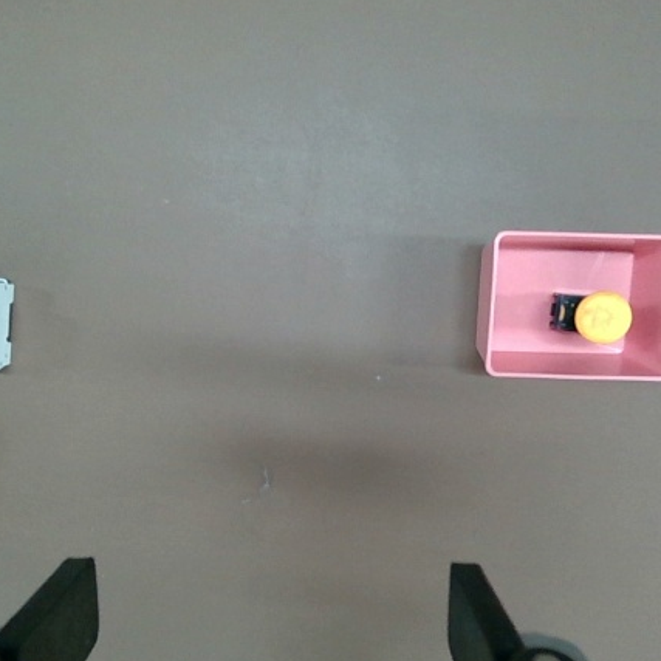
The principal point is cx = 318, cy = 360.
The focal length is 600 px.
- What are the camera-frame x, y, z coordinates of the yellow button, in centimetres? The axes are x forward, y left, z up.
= (43.3, -20.8, 3.3)
